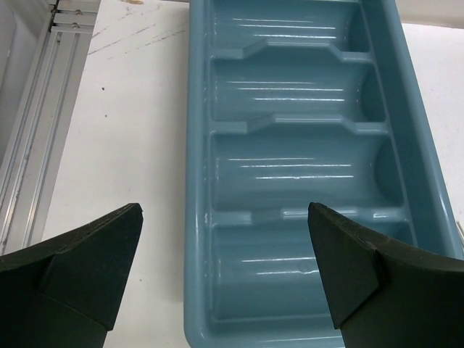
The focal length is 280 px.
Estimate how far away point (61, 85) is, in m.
0.451
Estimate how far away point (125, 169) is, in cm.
40.1
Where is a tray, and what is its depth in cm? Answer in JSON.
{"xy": [276, 141], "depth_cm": 37.9}
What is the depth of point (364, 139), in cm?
38.4
